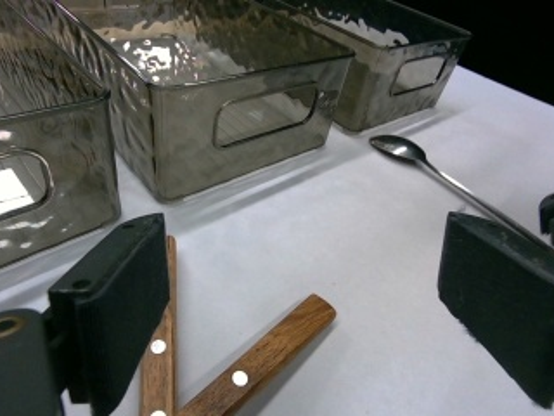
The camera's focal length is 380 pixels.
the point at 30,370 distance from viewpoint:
2.0 inches.
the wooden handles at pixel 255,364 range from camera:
5.9 inches.
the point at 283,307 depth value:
7.4 inches.
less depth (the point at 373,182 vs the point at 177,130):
The point at 177,130.
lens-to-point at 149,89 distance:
7.1 inches.
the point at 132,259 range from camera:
3.0 inches.
